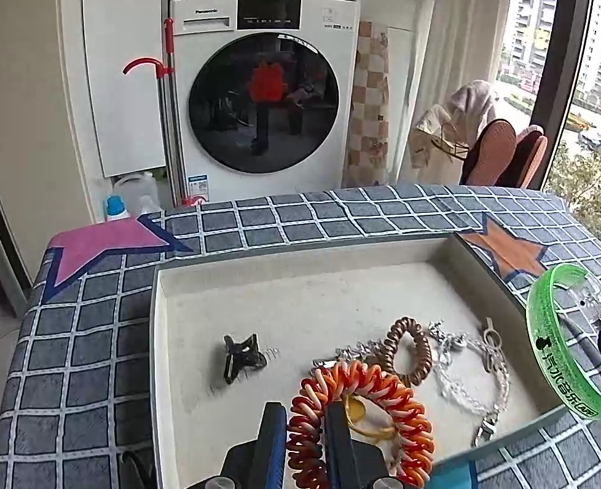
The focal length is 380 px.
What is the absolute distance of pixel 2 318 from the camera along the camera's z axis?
3.167 ft

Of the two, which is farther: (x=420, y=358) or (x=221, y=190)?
(x=221, y=190)

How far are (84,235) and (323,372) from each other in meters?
0.384

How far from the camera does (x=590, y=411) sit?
106mm

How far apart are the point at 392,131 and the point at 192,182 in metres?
0.813

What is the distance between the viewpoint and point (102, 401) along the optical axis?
22.7 cm

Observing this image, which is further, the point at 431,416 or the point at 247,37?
the point at 247,37

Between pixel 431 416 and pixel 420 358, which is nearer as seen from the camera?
pixel 431 416

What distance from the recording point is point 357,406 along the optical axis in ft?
0.740

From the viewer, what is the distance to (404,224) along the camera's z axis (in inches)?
17.34

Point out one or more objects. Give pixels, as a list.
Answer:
- orange-and-white spiral hair tie [364, 428]
- silver chain bracelet [471, 382]
- brown spiral tie [407, 348]

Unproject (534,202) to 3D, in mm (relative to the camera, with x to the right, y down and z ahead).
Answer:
(384, -86, 543)

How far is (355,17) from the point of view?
1101mm

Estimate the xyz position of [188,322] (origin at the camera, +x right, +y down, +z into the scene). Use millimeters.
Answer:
(-91, 60, 292)

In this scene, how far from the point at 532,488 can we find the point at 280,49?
121.8 cm

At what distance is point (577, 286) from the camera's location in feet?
0.501

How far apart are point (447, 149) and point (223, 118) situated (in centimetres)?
68.4

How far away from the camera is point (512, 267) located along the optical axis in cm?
38.0
